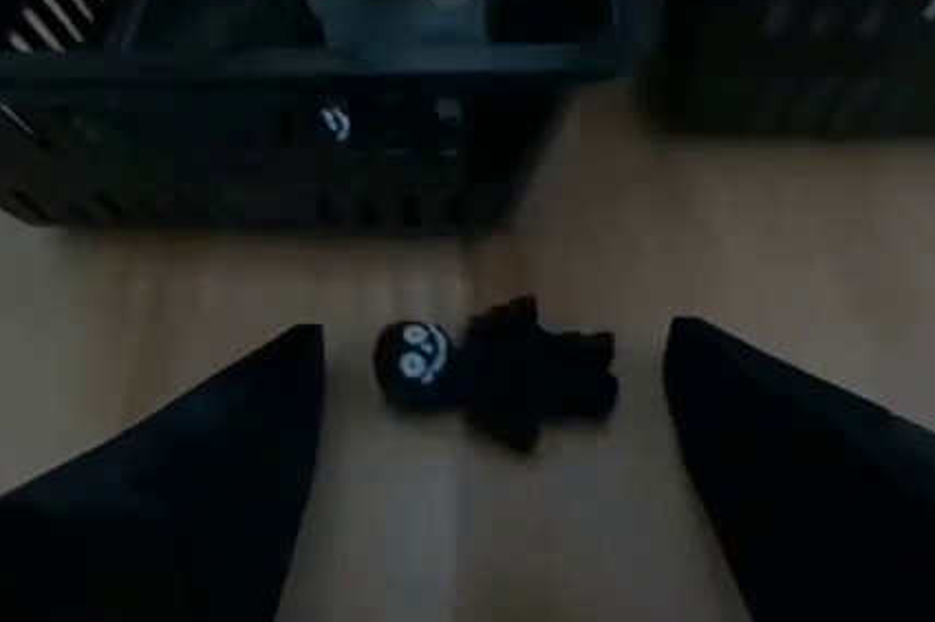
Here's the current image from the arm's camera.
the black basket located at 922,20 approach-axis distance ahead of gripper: 1.4 centimetres.
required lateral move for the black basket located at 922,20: Right.
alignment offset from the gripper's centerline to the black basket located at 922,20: Right by 6.3 centimetres; up by 4.7 centimetres.
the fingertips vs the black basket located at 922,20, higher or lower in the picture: Lower.
